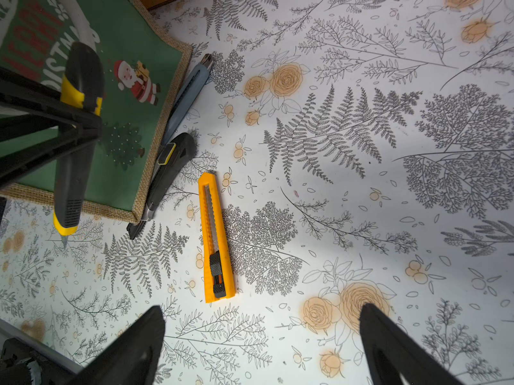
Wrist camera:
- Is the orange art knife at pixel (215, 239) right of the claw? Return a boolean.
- False
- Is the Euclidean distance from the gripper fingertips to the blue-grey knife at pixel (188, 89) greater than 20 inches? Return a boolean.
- False
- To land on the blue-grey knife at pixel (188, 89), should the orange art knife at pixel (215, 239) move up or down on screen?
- Up
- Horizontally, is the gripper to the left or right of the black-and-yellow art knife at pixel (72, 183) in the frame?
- Right
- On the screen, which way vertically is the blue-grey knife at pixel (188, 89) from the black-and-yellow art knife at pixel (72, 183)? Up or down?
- Up
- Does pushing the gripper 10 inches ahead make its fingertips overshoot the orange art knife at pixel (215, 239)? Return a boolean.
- True
